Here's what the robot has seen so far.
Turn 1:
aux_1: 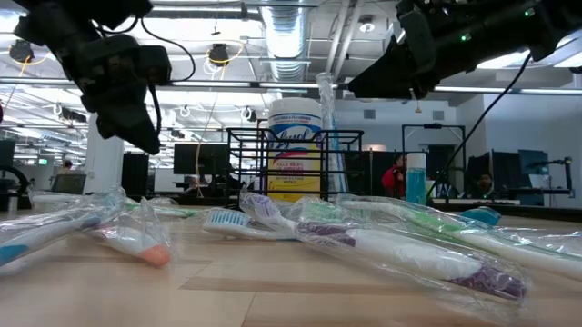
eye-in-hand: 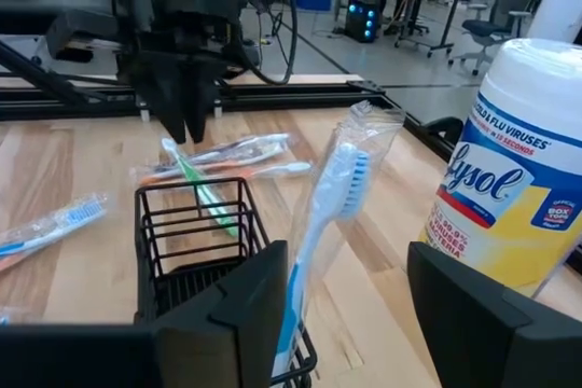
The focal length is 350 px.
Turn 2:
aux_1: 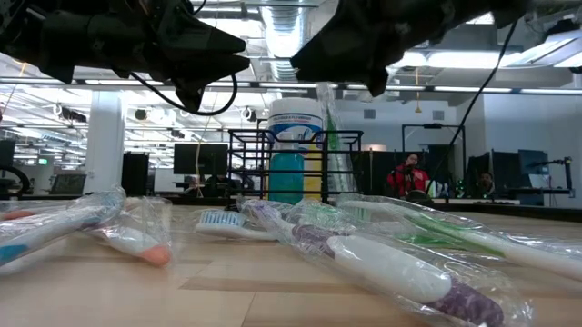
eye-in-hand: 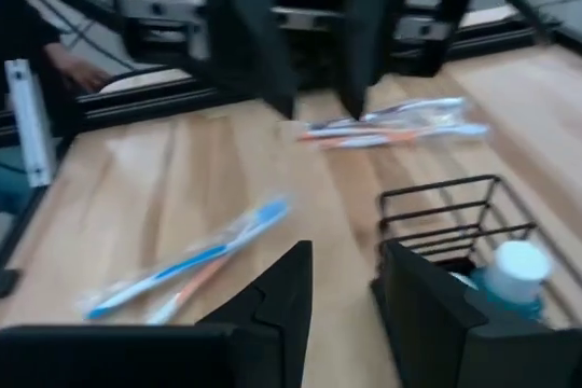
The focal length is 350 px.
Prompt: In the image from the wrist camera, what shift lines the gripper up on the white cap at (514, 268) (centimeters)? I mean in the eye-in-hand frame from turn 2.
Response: 8.1 cm to the right, then 3.2 cm down.

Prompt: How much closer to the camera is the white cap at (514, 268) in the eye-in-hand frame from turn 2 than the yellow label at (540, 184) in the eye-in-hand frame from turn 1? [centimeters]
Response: 5.0 cm.

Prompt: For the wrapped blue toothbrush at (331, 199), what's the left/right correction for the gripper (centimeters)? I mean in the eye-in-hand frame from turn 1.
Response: 0.4 cm to the left.

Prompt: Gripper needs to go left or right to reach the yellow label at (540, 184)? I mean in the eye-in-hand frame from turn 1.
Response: Right.

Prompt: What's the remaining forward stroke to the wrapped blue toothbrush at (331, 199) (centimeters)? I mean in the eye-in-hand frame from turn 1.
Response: About 3.1 cm.

